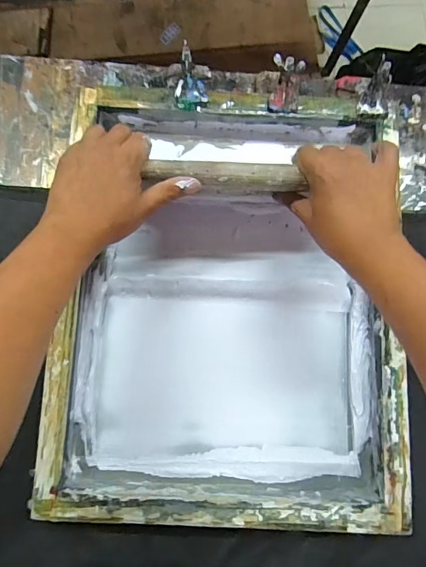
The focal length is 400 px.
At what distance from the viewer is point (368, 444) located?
476mm

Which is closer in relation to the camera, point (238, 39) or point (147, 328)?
point (147, 328)

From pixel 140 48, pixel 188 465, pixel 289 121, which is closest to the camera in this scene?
pixel 188 465

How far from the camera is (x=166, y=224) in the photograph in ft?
1.68

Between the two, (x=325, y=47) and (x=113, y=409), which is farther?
(x=325, y=47)

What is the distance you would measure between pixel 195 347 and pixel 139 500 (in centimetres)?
17.6

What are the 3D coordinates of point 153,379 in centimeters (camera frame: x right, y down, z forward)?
(-7.3, 11.6, 48.2)

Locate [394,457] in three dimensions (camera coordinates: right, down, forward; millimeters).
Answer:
(201, 193, 439)

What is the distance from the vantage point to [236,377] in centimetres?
48.7

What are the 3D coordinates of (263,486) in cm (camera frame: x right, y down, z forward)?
(5.9, 23.8, 46.5)

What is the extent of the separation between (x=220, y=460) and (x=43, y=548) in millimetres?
218

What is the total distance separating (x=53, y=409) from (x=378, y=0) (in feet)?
6.79

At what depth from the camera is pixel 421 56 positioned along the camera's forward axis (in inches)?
27.64

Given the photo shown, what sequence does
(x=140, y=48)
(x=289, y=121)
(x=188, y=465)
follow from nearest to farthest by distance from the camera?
(x=188, y=465) < (x=289, y=121) < (x=140, y=48)

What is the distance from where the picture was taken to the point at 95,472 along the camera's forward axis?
1.527 ft

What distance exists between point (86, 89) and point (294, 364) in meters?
0.43

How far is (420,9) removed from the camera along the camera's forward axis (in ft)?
5.44

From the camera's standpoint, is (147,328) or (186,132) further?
(186,132)

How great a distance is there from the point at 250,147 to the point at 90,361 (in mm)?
347

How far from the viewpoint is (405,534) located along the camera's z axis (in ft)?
1.40

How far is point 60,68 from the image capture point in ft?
1.82

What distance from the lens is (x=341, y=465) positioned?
47.4 cm

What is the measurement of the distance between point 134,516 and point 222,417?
0.14 m
